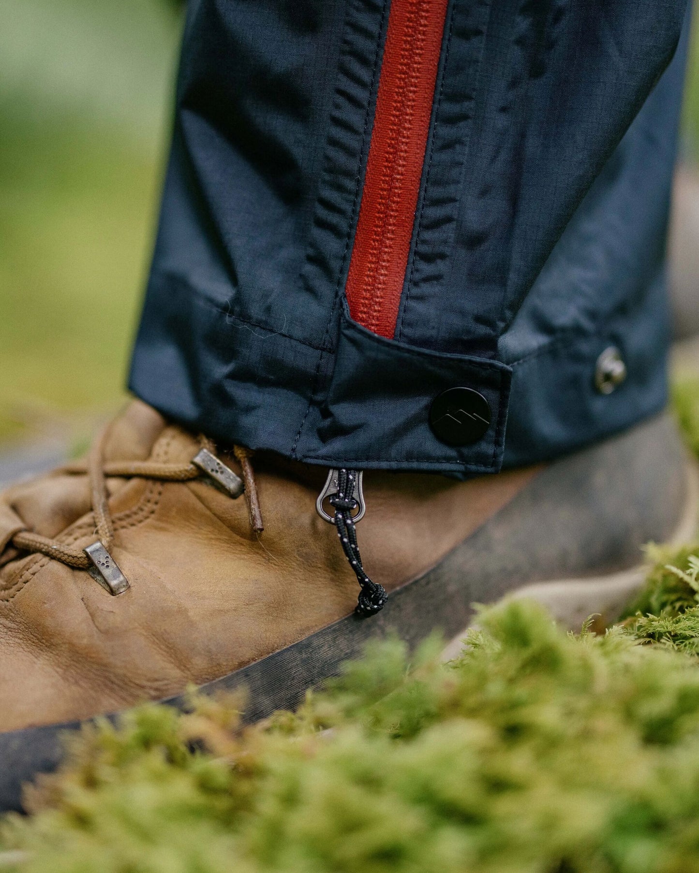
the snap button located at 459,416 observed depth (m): 0.334
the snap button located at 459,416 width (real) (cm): 1.8
